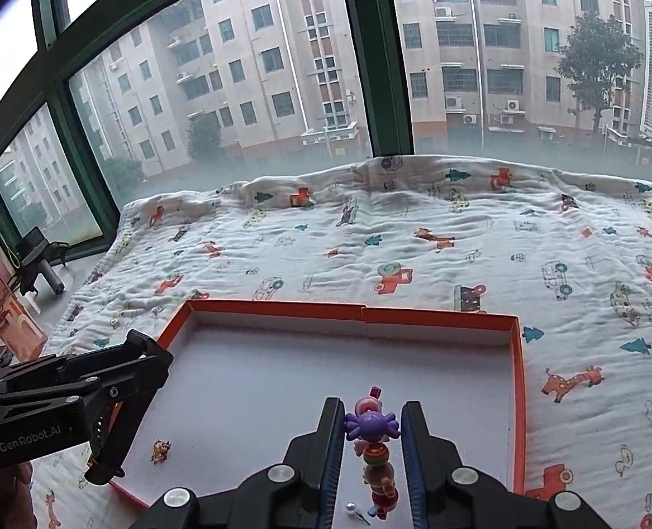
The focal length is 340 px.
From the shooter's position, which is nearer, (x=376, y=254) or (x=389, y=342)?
(x=389, y=342)

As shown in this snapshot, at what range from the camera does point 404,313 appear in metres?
0.247

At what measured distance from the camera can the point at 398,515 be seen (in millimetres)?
151

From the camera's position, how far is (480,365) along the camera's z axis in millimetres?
219

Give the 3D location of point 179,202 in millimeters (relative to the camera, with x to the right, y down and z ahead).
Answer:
(-254, -112, 552)

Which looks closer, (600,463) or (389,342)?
(600,463)

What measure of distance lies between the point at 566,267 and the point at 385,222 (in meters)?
0.207

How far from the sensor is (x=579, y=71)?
1.033ft

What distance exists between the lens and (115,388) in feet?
0.487

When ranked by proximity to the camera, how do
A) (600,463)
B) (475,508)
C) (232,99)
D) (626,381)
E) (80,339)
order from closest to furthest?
(475,508), (600,463), (626,381), (80,339), (232,99)

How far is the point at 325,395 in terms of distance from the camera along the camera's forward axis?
0.768 ft

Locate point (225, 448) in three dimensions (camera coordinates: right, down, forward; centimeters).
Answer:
(-7.6, 12.9, 21.5)

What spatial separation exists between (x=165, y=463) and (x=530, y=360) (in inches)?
11.50

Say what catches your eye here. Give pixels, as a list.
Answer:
- beaded bracelet (377,461)

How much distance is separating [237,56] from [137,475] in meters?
0.525

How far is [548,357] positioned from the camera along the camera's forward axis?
20.8 cm

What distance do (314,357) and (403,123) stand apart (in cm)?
32.6

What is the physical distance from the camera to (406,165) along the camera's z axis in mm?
428
